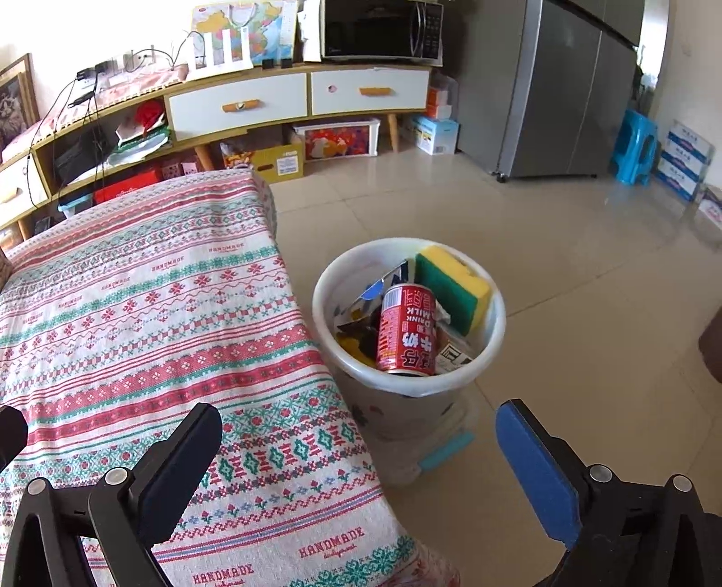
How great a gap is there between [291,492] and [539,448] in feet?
0.57

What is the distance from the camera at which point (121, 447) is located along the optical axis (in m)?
0.19

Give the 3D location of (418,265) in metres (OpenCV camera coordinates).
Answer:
(0.060, -0.043, 0.364)

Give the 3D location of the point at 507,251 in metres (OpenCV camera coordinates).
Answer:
(0.422, -0.156, 0.912)

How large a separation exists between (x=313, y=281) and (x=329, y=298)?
45.5 cm

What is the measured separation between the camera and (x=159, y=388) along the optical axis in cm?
22.9

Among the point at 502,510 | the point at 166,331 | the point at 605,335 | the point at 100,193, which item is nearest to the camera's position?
the point at 166,331

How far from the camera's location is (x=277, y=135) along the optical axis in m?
1.20

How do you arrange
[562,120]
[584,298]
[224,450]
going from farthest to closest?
[562,120], [584,298], [224,450]

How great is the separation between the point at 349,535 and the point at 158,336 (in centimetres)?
22.9

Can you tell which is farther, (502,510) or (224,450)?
(502,510)

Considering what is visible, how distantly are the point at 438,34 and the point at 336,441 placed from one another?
1.34 m

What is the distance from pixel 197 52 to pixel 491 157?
119.9cm

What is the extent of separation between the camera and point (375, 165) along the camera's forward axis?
49.01 inches

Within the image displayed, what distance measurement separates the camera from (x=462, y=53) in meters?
1.06

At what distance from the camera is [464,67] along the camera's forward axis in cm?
109.6

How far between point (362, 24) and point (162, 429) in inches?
48.02

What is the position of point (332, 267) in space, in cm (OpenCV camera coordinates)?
(-3.2, -4.0, 35.3)

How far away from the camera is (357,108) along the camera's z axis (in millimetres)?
1112

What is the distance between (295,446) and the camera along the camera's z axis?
21.4 cm

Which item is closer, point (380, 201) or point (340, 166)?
point (380, 201)

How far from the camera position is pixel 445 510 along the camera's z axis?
1.487 feet
